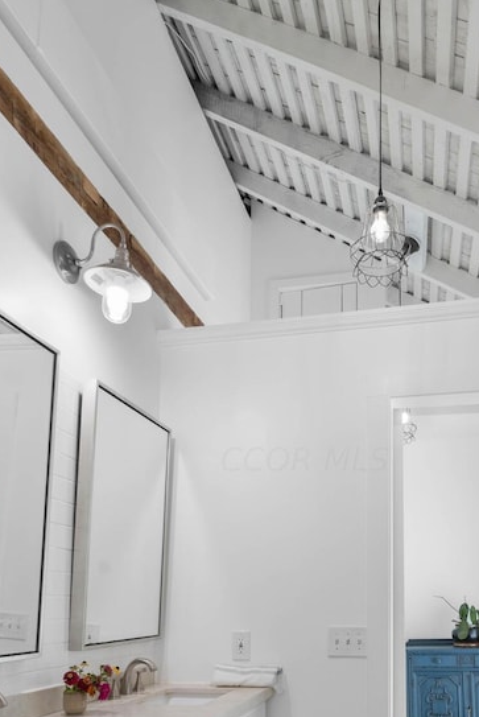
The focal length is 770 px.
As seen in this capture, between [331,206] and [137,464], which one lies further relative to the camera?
[331,206]

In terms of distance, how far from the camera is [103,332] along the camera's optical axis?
3.12m

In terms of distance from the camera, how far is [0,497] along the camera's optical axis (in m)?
2.28

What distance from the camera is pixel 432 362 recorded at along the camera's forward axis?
3.20 metres

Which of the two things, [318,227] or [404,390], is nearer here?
[404,390]

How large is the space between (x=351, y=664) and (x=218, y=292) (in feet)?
8.49

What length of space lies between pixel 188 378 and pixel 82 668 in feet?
4.71

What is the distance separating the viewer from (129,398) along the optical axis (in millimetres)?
3289

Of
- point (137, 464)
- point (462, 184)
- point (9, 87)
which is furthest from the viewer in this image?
point (462, 184)

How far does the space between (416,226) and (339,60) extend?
134 centimetres

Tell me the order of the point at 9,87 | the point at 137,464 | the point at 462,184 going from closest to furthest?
1. the point at 9,87
2. the point at 137,464
3. the point at 462,184

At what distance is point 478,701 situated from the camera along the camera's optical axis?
16.5ft

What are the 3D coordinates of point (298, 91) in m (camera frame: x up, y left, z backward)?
(1.44, -0.34, -4.41)

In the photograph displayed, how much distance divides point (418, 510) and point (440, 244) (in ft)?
7.47

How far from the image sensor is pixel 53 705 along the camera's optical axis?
97.1 inches

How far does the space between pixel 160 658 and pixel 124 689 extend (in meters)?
0.41

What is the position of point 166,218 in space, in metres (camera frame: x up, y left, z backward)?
(0.68, 0.35, -4.01)

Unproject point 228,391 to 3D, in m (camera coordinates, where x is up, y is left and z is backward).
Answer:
(-0.16, 0.05, -3.50)

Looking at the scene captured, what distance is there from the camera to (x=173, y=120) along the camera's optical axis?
4.28 metres

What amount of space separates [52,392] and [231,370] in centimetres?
105

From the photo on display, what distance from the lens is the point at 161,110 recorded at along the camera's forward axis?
4083 mm

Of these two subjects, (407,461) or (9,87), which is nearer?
(9,87)

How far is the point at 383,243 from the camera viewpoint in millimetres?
3017
